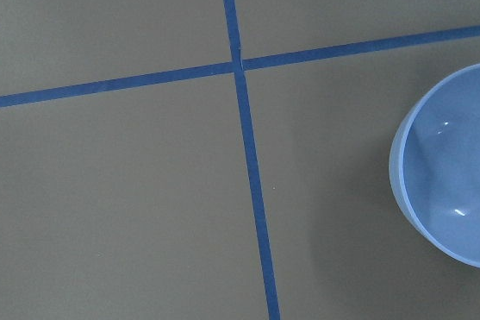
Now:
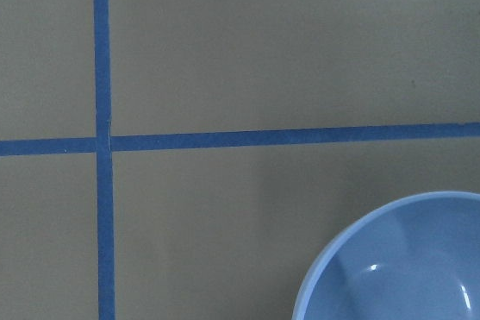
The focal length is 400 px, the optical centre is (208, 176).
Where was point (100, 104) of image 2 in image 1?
[232, 38]
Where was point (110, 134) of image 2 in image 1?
[242, 58]
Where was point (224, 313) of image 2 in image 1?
[334, 173]
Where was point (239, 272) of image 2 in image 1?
[341, 145]
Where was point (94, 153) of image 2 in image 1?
[232, 73]
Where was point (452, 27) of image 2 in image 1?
out of view
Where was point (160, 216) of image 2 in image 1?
[283, 112]
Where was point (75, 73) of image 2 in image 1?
[212, 17]
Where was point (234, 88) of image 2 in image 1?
[327, 15]
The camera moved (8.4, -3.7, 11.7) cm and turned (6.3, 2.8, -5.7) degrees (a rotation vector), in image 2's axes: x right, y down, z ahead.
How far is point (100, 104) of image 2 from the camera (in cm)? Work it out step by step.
Same point in image 1: (232, 38)
Lens distortion: small
With the camera's turn undone = (232, 38) rotated by (-6.3, -2.8, 5.7) degrees = (223, 88)
Disparity in x = 223 - 100 = 123 px
Pixels from centre = 223 - 208 = 15 px
Depth = (focal length * move right - pixels from centre * move ahead) / disparity = (400 * 8.4 - 15 * 11.7) / 123 = (3360 - 175.5) / 123 = 3184.5 / 123 = 25.9 cm
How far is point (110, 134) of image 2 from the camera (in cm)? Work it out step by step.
Same point in image 1: (242, 58)
Lens distortion: small
With the camera's turn undone = (242, 58) rotated by (-6.3, -2.8, 5.7) degrees = (231, 108)
Disparity in x = 231 - 110 = 121 px
Pixels from centre = 231 - 208 = 23 px
Depth = (focal length * move right - pixels from centre * move ahead) / disparity = (400 * 8.4 - 23 * 11.7) / 121 = (3360 - 269.1) / 121 = 3090.9 / 121 = 25.5 cm
